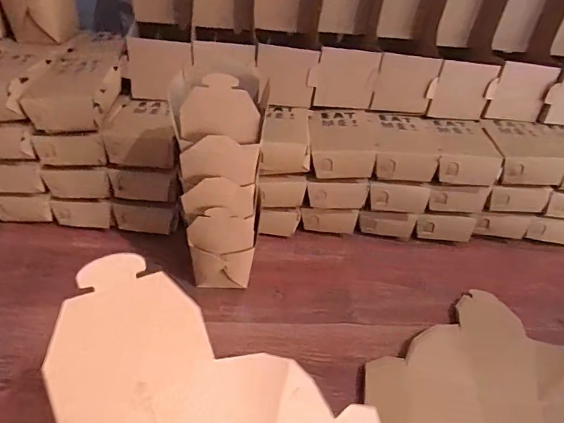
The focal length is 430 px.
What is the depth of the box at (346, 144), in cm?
64.7
